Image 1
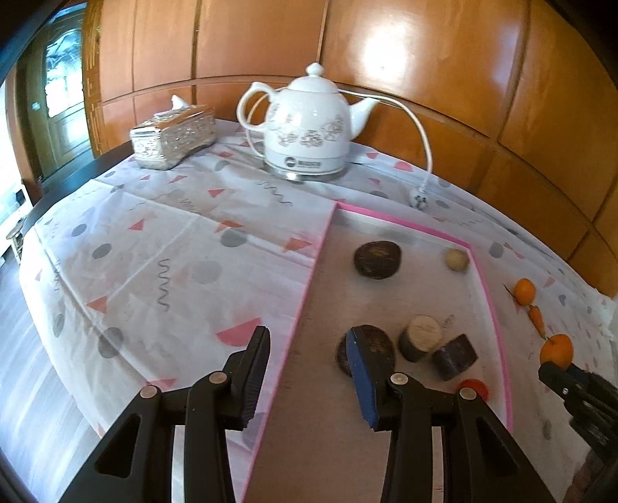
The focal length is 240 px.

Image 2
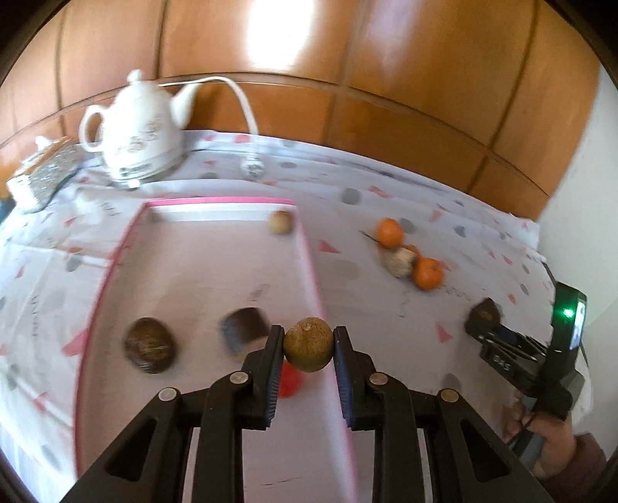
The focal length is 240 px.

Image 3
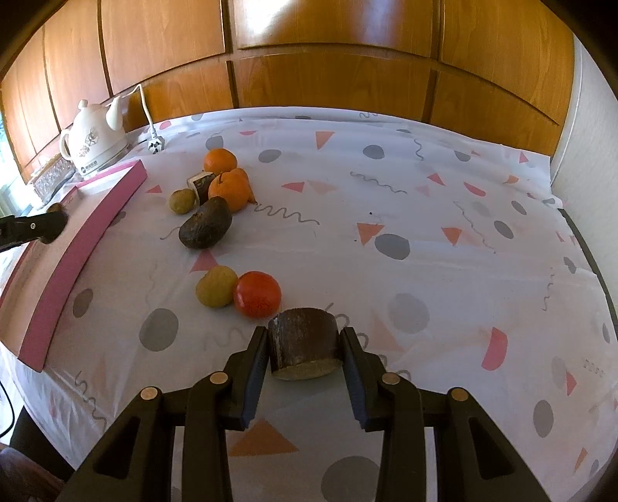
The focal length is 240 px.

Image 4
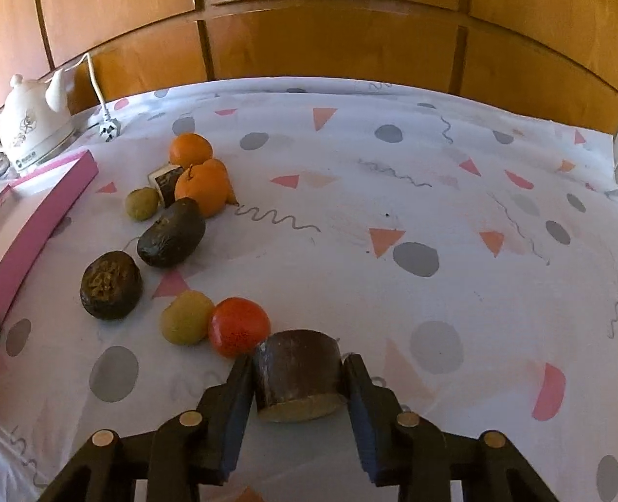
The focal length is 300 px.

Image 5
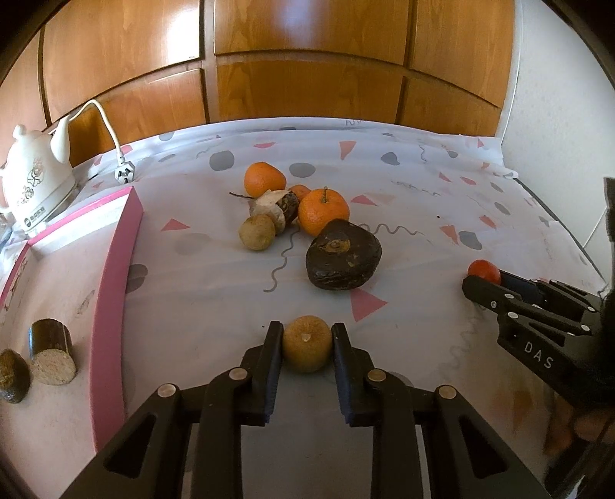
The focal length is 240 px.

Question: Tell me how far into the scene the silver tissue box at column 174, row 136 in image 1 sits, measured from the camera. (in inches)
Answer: 13.6 in

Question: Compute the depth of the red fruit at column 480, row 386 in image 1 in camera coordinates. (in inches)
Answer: 5.2 in

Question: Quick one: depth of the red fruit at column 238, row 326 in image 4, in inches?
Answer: 4.8 in

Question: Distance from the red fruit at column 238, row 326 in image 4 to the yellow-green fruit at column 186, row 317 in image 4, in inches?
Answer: 1.0 in

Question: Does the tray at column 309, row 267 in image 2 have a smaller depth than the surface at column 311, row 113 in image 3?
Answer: Yes

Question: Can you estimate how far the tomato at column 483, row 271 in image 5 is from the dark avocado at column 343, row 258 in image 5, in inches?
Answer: 4.5 in

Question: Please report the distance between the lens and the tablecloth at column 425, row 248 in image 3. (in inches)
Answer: 7.1 in

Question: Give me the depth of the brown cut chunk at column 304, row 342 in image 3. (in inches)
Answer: 3.9 in

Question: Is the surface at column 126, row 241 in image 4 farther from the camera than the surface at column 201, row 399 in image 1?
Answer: Yes

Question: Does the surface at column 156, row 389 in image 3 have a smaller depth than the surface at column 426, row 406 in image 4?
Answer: Yes

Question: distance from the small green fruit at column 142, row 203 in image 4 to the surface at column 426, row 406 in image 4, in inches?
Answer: 8.8 in

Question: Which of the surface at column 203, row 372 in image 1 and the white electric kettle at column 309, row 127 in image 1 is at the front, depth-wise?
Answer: The surface at column 203, row 372 in image 1

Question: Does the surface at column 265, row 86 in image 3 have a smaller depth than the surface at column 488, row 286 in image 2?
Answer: No

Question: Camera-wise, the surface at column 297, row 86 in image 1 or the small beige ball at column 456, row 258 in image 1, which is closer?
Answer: The small beige ball at column 456, row 258 in image 1

